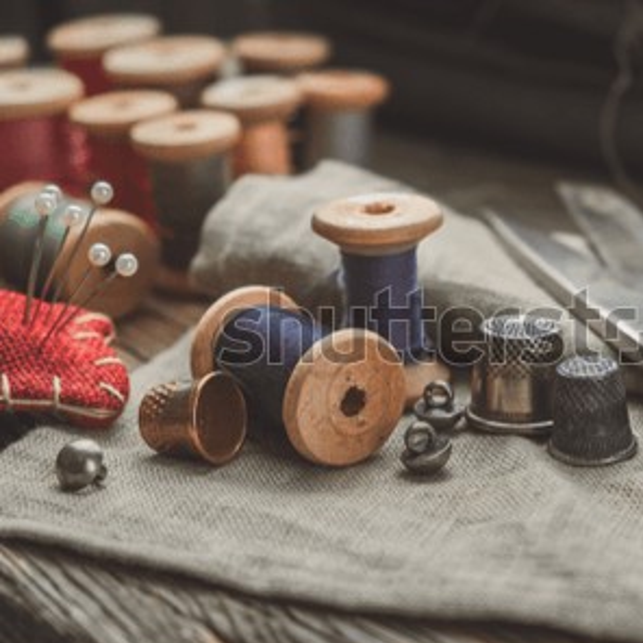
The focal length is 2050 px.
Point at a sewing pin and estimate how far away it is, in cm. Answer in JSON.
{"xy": [35, 257], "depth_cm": 43.1}
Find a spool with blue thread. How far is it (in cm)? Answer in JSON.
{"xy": [385, 272], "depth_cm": 43.5}
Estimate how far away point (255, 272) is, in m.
0.484
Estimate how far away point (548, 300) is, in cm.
45.9
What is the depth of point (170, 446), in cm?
41.6
